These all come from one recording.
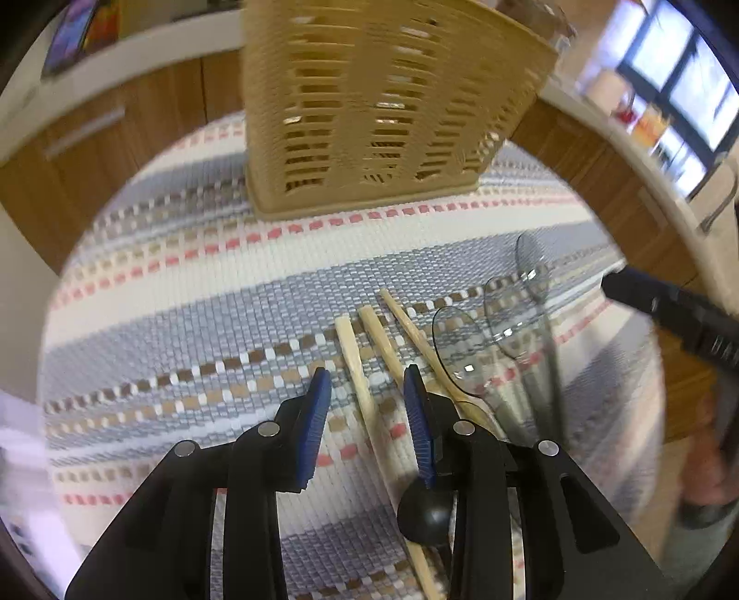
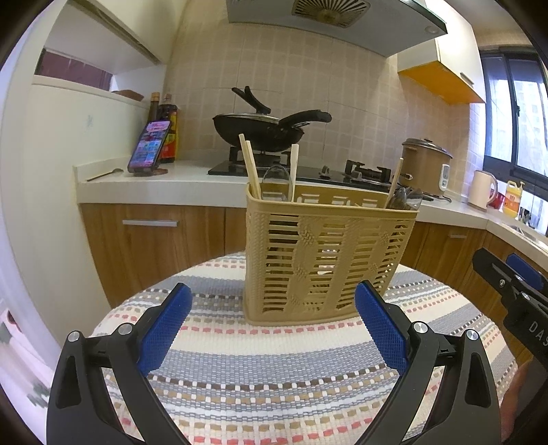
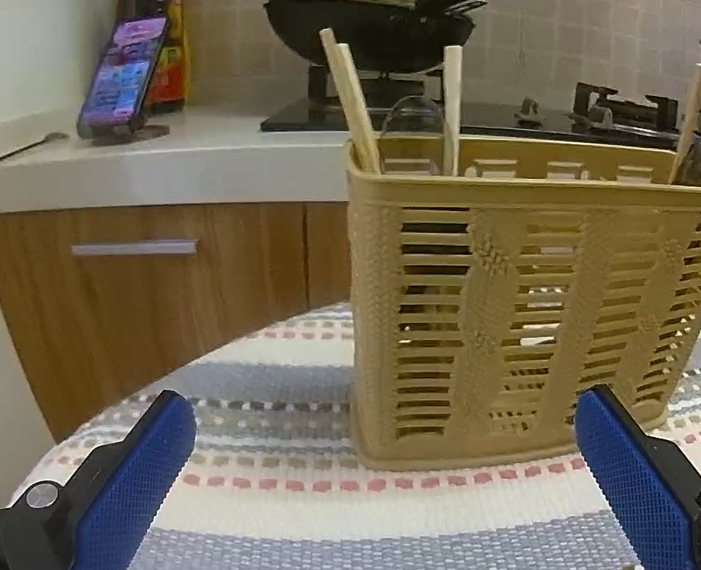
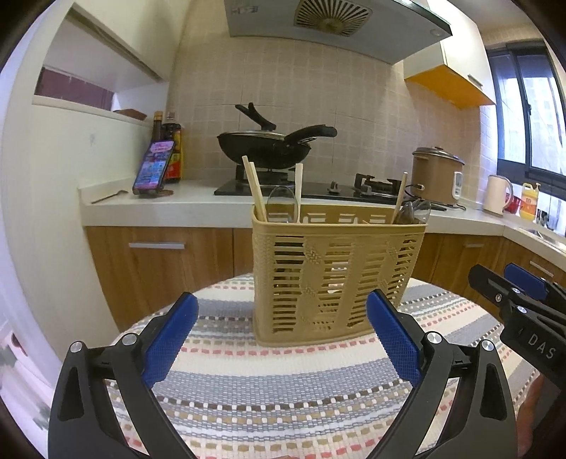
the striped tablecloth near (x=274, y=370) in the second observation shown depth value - 169 mm.
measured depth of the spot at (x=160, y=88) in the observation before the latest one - 724 mm.
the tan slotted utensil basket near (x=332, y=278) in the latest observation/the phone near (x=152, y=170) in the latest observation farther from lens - The phone.
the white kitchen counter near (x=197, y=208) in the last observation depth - 402 mm.
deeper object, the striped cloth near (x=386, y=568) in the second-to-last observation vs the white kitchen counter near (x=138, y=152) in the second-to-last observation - The white kitchen counter.
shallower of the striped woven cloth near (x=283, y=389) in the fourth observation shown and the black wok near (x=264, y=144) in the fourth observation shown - The striped woven cloth.
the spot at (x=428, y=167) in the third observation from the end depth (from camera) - 729 mm.
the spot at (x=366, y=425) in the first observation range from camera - 123 mm.
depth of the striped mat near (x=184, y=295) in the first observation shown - 129 mm.
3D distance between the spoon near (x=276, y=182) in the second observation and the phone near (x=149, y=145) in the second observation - 399 mm.
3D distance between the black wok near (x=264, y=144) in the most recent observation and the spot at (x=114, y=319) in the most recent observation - 697 mm.
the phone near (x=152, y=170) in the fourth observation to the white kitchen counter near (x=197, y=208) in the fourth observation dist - 185 mm.
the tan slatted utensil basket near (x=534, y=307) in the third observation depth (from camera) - 179 mm.
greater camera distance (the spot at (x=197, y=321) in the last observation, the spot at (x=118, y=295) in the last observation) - The spot at (x=118, y=295) in the last observation.
